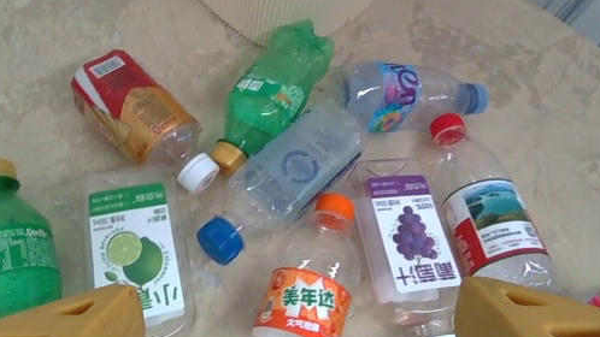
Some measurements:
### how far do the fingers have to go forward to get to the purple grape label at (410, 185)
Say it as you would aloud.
Ten inches.

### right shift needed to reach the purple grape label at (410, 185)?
Yes.

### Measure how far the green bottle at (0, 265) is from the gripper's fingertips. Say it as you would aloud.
Ten inches.

